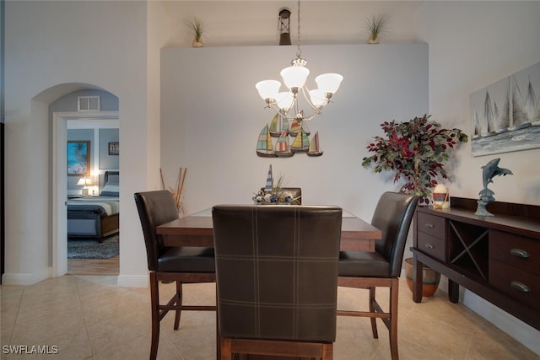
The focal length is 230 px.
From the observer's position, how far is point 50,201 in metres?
2.76

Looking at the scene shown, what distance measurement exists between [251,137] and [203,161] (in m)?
0.67

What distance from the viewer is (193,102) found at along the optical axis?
9.48 feet

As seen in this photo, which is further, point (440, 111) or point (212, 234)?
point (440, 111)

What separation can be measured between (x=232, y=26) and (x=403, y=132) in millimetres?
2563

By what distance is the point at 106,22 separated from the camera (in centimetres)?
258

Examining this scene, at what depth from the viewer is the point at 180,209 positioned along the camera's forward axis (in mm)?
2898

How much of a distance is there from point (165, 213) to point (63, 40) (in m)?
2.56

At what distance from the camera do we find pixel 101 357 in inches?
60.0

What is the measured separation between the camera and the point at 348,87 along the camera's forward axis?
2.80 m

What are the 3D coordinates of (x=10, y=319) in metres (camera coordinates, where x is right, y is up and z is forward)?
(-2.17, -1.17, 1.94)

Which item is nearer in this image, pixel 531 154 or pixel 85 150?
pixel 531 154

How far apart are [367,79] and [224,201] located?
2292 mm

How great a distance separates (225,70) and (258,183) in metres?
1.46

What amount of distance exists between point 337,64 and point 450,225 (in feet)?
6.92

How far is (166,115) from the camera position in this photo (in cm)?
289

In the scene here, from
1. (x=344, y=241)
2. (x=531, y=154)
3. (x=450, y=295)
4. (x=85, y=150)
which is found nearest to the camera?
(x=344, y=241)

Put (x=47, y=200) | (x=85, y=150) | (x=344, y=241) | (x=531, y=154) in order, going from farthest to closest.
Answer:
(x=85, y=150) → (x=47, y=200) → (x=531, y=154) → (x=344, y=241)

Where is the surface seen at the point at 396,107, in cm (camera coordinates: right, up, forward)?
(151, 87, 278)

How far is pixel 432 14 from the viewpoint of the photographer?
106 inches

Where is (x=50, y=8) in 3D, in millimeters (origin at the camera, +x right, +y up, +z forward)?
(-2458, 1925, 2590)

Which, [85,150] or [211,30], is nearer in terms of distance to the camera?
[211,30]

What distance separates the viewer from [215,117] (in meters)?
2.88
